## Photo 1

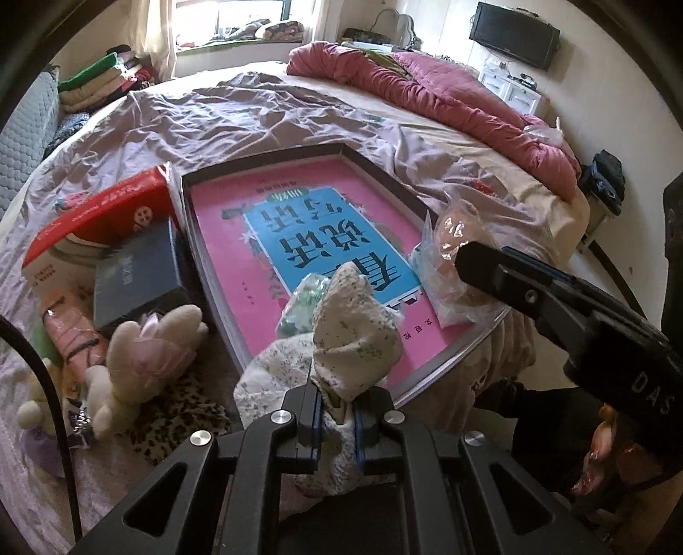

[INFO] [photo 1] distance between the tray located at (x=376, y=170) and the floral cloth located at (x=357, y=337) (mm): 277
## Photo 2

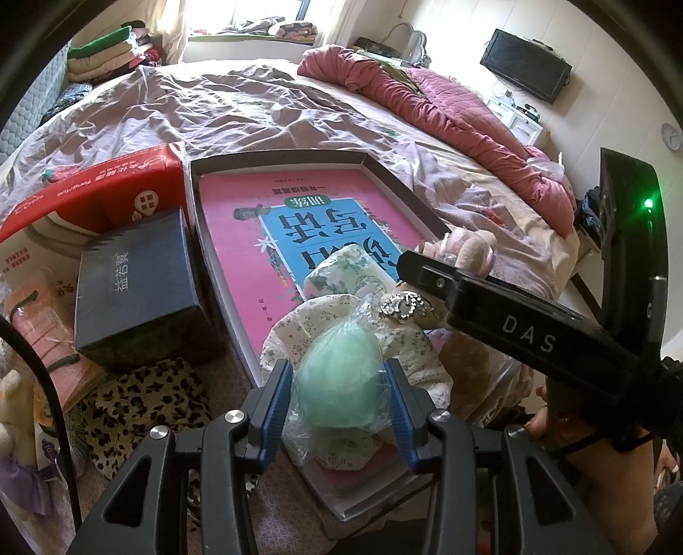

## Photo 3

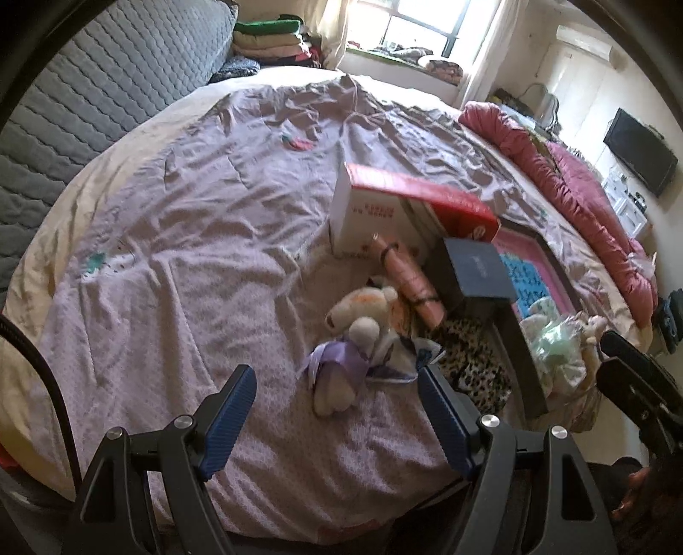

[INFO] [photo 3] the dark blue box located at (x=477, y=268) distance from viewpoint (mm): 226
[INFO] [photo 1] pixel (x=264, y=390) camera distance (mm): 111
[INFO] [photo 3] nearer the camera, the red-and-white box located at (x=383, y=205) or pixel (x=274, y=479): pixel (x=274, y=479)
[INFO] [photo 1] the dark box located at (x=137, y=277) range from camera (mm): 135
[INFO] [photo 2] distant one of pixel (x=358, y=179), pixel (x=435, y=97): pixel (x=435, y=97)
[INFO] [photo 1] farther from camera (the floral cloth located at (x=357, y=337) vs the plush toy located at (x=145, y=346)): plush toy
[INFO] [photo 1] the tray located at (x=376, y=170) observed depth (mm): 299
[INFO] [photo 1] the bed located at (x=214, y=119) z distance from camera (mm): 423
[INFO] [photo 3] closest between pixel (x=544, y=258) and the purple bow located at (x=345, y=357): purple bow located at (x=345, y=357)
